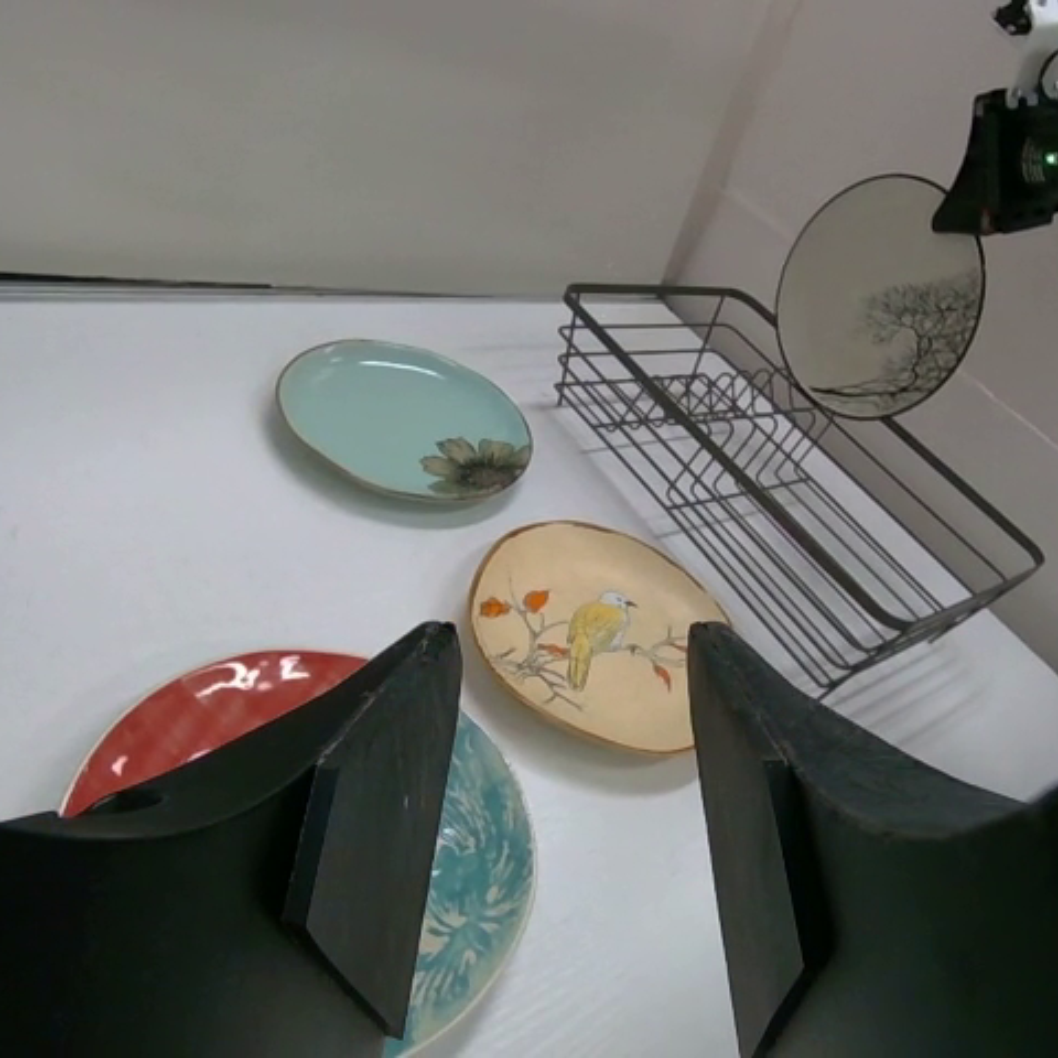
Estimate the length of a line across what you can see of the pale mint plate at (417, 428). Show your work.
True size ≈ 19.4 cm
Edge pixels: (279, 400), (529, 441)
Size in the image = √((529 - 279)² + (441 - 400)²) = 253 px
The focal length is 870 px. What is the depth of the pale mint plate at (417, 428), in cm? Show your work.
Depth = focal length · true size / size in the image = 870 · 19.4 / 253 = 66.7 cm
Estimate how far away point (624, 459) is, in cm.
77.8
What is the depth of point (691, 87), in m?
0.920
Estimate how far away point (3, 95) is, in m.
0.573
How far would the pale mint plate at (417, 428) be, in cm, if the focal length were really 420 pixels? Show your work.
Depth = focal length · true size / size in the image = 420 · 19.4 / 253 = 32.2 cm
